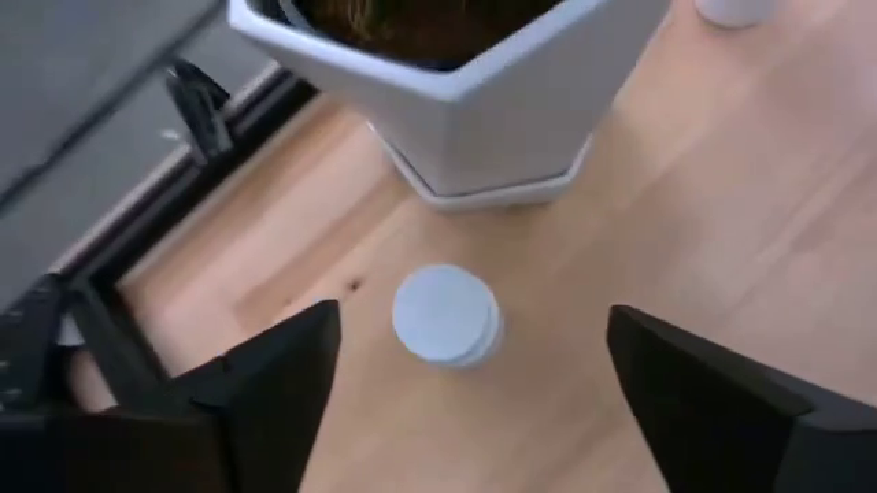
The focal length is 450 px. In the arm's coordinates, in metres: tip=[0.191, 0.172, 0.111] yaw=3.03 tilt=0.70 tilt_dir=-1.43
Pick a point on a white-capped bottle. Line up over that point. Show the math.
White-capped bottle: pixel (446, 314)
Going straight down, the gripper lands at: (514, 364)
Offset right in the image: about -0.020 m
Offset up in the image: about 0.014 m
Image right, in the arm's axes = (cos(yaw), sin(yaw)) = (cos(3.03), sin(3.03)) = (-0.994, 0.111)
Image up, in the arm's axes = (-sin(yaw), cos(yaw)) = (-0.111, -0.994)
Move = offset right * image right + offset up * image up = -0.020 * (-0.994, 0.111) + 0.014 * (-0.111, -0.994) = (0.018, -0.016) m
Goal = tip + move = (0.191, 0.172) + (0.018, -0.016) = (0.209, 0.156) m
Length of the move = sqrt(0.018^2 + (-0.016)^2) = 0.024 m
Lined up before the move (within 0.02 m)? 0.024 >= 0.02, so no
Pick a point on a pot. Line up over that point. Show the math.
Pot: pixel (466, 96)
Going straight down, the gripper lands at: (514, 364)
Offset right in the image: about 0.000 m
Offset up in the image: about 0.055 m
Image right, in the arm's axes = (cos(yaw), sin(yaw)) = (cos(3.03), sin(3.03)) = (-0.994, 0.111)
Image up, in the arm's axes = (-sin(yaw), cos(yaw)) = (-0.111, -0.994)
Move = offset right * image right + offset up * image up = 0.000 * (-0.994, 0.111) + 0.055 * (-0.111, -0.994) = (-0.006, -0.055) m
Goal = tip + move = (0.191, 0.172) + (-0.006, -0.055) = (0.185, 0.117) m
Length of the move = sqrt((-0.006)^2 + (-0.055)^2) = 0.055 m
Lined up before the move (within 0.02 m)? 0.055 >= 0.02, so no
